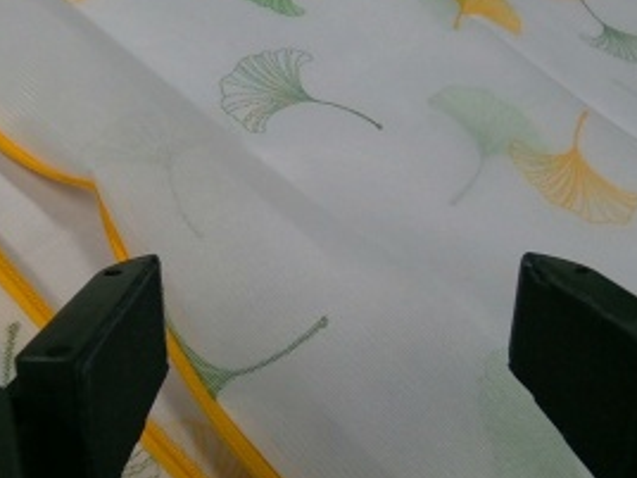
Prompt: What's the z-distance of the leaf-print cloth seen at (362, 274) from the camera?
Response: 0.166 m

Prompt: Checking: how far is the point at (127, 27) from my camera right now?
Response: 0.205 m

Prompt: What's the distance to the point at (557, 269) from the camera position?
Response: 0.092 m

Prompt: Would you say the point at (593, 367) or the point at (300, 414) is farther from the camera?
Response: the point at (300, 414)

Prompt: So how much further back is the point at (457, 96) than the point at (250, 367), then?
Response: 0.091 m

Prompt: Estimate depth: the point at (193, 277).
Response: 0.150 m

